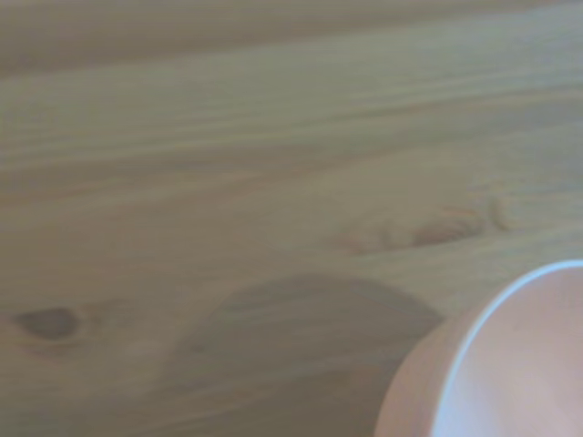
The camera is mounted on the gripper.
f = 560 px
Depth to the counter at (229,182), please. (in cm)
27.1
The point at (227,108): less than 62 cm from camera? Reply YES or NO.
YES.
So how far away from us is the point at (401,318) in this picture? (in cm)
26.1
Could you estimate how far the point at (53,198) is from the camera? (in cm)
26.2
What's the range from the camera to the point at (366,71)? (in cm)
29.1
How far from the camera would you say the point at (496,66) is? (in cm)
29.7
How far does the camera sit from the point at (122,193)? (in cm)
26.5
